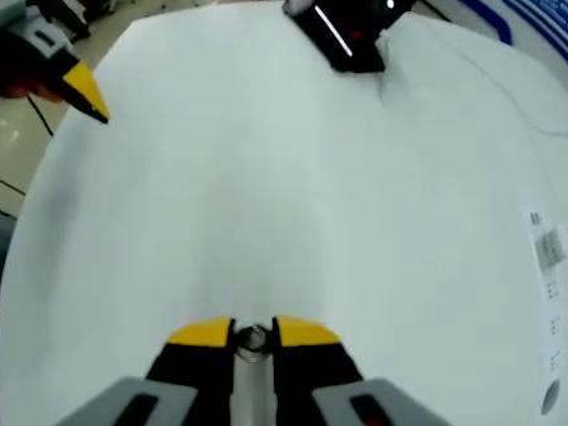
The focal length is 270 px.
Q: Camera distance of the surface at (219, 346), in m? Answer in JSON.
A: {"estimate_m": 0.079}
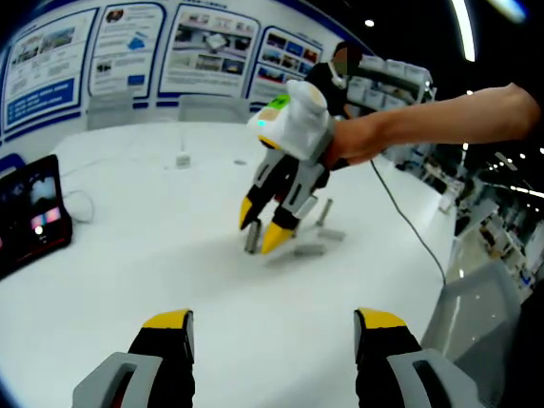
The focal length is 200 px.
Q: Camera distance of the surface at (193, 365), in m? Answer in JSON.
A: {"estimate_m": 0.133}
